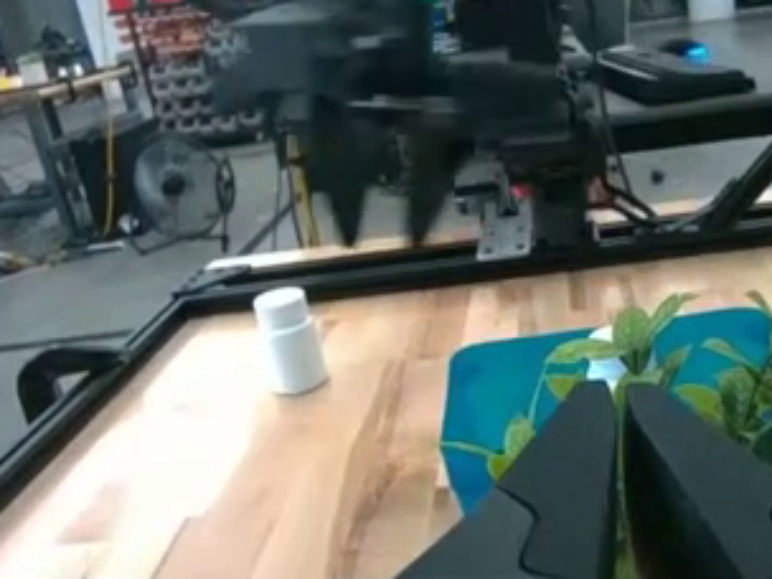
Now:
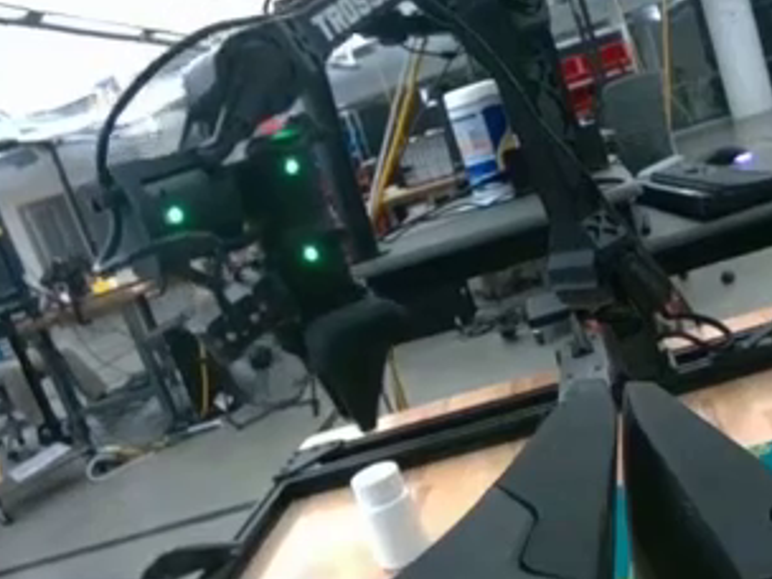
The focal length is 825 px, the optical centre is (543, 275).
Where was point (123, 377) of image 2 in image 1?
[21, 183]
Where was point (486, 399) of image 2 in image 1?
[402, 246]
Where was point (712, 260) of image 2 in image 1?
[649, 147]
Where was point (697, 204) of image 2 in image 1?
[644, 87]
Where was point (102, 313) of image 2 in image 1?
[3, 112]
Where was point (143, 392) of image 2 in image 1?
[42, 202]
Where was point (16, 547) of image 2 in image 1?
out of view
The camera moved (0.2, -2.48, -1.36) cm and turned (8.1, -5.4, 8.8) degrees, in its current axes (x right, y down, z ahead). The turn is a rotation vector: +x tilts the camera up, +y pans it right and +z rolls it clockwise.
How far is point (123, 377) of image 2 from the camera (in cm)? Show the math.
Match in image 1: (21, 183)
Lens distortion: small
Corrected for the turn = (21, 183) rotated by (-8.1, 5.4, -8.8) degrees = (125, 372)
Shift in y = 372 - 377 = -5 px, too small to triangulate
Depth ≈ 396.7 cm
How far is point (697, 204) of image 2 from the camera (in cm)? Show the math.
Match in image 1: (644, 87)
Lens distortion: small
Corrected for the turn = (644, 87) rotated by (-8.1, 5.4, -8.8) degrees = (700, 186)
Shift in y = 186 - 204 = -18 px
Pixels from centre = 186 - 275 = -89 px
Depth = (focal length * move down - pixels from centre * move ahead) / shift = (825 * (-2.48) - (-89) * (-1.36)) / (-18) = (-2046 - 121.04) / (-18) = -2167.04 / (-18) = 120.4 cm
